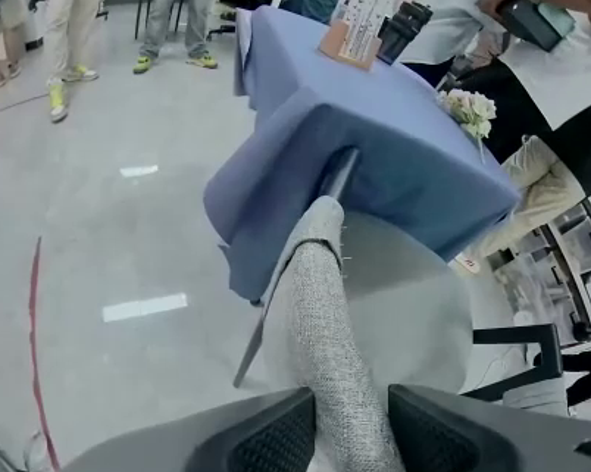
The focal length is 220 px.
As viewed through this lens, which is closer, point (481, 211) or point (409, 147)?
point (409, 147)

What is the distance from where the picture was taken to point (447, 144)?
10.82 inches

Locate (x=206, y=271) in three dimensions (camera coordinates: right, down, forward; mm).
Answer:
(-298, 109, 739)

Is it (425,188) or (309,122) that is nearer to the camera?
(309,122)

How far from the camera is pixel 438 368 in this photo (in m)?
0.300

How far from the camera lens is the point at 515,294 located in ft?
3.566

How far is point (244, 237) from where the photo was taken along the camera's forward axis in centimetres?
31.2

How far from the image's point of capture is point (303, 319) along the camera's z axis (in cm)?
9.9

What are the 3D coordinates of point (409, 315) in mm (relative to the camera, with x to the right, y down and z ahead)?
(199, 139, 339)

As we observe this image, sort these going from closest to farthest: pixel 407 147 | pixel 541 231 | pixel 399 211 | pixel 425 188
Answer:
1. pixel 407 147
2. pixel 425 188
3. pixel 399 211
4. pixel 541 231

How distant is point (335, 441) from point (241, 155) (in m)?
0.230

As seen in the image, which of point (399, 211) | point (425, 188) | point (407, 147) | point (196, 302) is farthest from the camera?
point (196, 302)

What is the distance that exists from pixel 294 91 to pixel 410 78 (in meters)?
0.569

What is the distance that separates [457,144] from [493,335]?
419 mm

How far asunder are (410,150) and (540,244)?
1.948m

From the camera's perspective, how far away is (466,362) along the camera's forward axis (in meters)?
0.323

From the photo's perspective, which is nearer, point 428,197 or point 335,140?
point 335,140

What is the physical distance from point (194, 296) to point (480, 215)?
0.834 meters

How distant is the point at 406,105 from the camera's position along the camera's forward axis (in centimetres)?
30.4

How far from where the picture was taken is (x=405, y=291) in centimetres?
36.2

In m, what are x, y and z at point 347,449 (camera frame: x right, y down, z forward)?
(0.015, 0.079, 0.058)

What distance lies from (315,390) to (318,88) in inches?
9.15

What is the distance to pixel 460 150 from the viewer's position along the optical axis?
30.1cm
